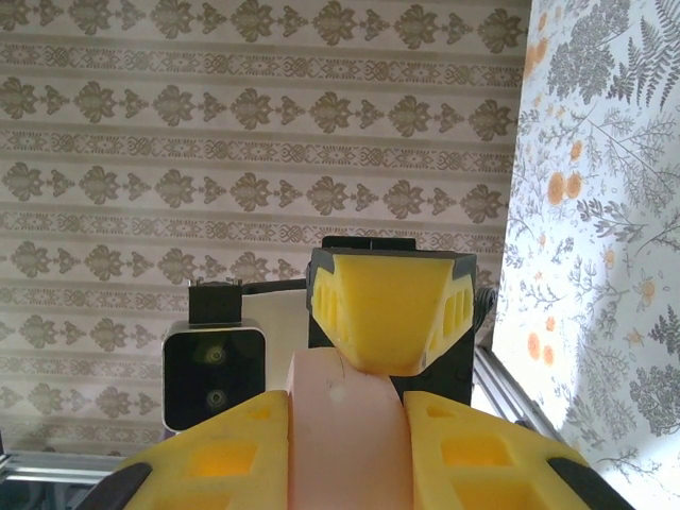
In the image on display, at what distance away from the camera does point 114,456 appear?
0.841 meters

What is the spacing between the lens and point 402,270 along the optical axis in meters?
0.105

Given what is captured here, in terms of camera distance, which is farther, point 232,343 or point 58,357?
point 58,357

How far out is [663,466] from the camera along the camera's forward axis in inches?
12.33

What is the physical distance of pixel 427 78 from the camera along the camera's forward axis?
695 millimetres

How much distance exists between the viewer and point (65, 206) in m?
0.744

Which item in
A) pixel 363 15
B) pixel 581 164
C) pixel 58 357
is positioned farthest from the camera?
pixel 58 357

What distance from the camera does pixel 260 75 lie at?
70.1cm

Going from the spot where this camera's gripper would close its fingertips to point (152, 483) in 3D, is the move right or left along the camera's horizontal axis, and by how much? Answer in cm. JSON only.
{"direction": "left", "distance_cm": 2.8}

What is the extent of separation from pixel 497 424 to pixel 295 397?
0.131 ft

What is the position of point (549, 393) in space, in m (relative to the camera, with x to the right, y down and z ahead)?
(0.246, 0.165, 0.490)

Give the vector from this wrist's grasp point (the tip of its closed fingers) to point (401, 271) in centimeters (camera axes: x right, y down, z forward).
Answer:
(1.3, -3.1, 1.2)

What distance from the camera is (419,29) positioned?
68.1cm

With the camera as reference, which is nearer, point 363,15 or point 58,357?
point 363,15

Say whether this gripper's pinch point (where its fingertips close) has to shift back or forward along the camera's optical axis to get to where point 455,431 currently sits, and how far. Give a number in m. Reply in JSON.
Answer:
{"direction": "back", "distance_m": 0.022}

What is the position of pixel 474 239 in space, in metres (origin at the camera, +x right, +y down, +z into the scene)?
(0.235, -0.027, 0.741)

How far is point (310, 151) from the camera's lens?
2.367 ft

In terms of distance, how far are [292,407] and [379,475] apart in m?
0.022

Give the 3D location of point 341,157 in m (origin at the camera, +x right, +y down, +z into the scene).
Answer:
(-0.003, -0.168, 0.722)

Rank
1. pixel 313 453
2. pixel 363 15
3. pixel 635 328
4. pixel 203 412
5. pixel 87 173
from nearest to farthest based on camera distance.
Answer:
pixel 313 453 < pixel 203 412 < pixel 635 328 < pixel 363 15 < pixel 87 173

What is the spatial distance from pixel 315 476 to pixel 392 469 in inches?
0.57

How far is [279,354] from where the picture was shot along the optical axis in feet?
0.609

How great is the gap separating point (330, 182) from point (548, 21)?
392 mm

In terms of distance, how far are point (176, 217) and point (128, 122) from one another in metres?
0.181

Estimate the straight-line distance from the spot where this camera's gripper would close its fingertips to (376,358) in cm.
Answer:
1.4

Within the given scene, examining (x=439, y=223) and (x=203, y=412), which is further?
(x=439, y=223)

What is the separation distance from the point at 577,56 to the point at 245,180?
521 mm
